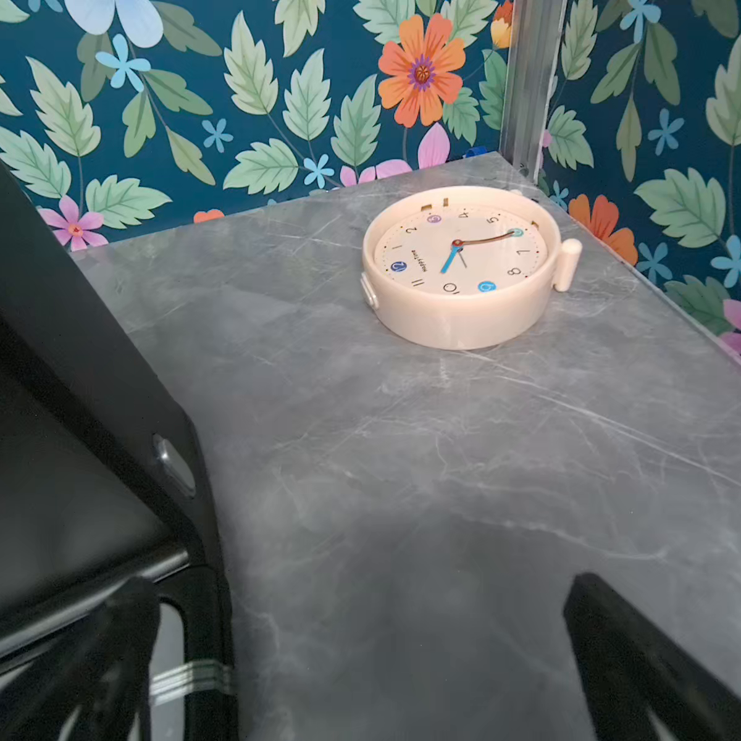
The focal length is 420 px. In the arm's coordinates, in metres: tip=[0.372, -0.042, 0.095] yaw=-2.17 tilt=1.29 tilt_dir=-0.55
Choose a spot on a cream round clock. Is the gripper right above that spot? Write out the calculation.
Cream round clock: at (457, 269)
Where the gripper would land: (386, 687)
Gap right in the picture ≈ 0.058 m
Gap up in the picture ≈ 0.192 m
Picture right, in the arm's axes = (cos(yaw), sin(yaw)) = (cos(-2.17), sin(-2.17)) = (-0.564, -0.826)
Picture up, in the arm's axes = (-sin(yaw), cos(yaw)) = (0.826, -0.564)
Move = gap right × picture right + gap up × picture up = 0.058 × (-0.564, -0.826) + 0.192 × (0.826, -0.564) = (0.126, -0.156) m
New position = tip + move = (0.372, -0.042) + (0.126, -0.156) = (0.498, -0.198) m
Distance to move = √(0.126² + (-0.156)²) = 0.201 m
Lined up (within 0.02 m)? 0.201 ≥ 0.02, so no
